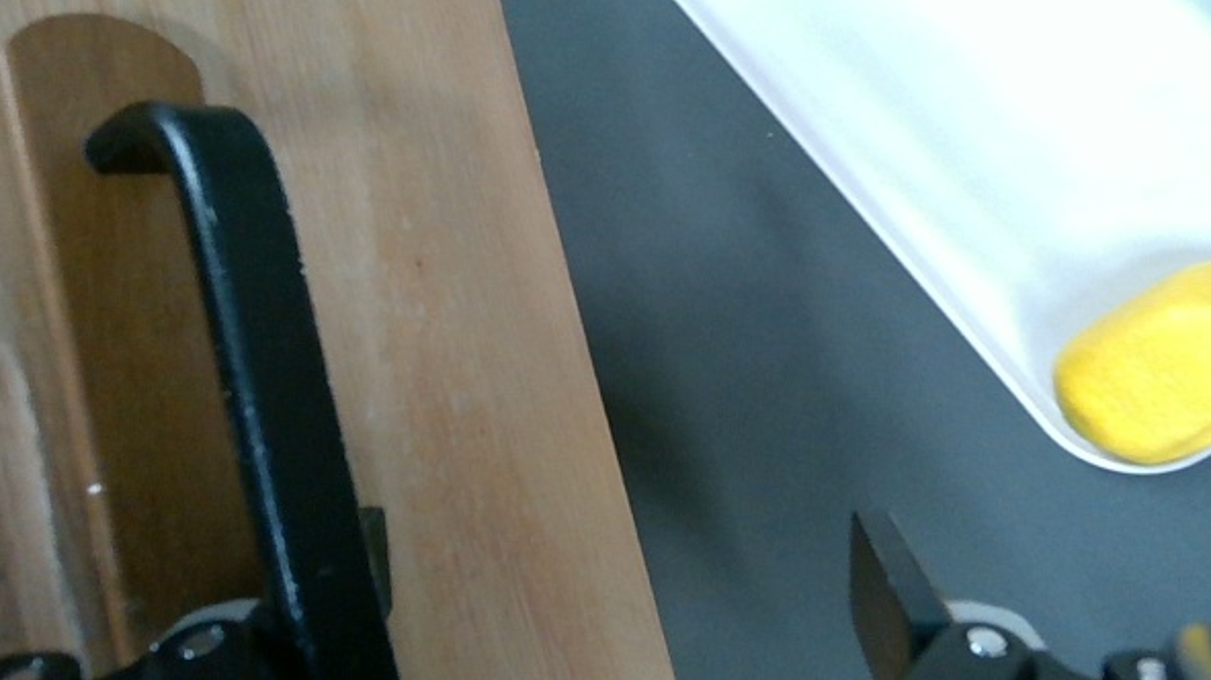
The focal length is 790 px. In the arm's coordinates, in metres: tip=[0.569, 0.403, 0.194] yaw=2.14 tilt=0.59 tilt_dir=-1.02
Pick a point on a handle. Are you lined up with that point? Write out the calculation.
Handle: pixel (240, 318)
Where the gripper would land: (921, 326)
Error right in the image ≈ -0.009 m
Error up in the image ≈ 0.052 m
Image right, in the arm's axes = (cos(yaw), sin(yaw)) = (cos(2.14), sin(2.14)) = (-0.539, 0.842)
Image up, in the arm's axes = (-sin(yaw), cos(yaw)) = (-0.842, -0.539)
Move = error right * image right + error up * image up = -0.009 * (-0.539, 0.842) + 0.052 * (-0.842, -0.539) = (-0.039, -0.036) m
Goal = tip + move = (0.569, 0.403) + (-0.039, -0.036) = (0.530, 0.367) m
Distance to move = sqrt((-0.039)^2 + (-0.036)^2) = 0.053 m
Lined up (within 0.02 m)? 0.053 >= 0.02, so no
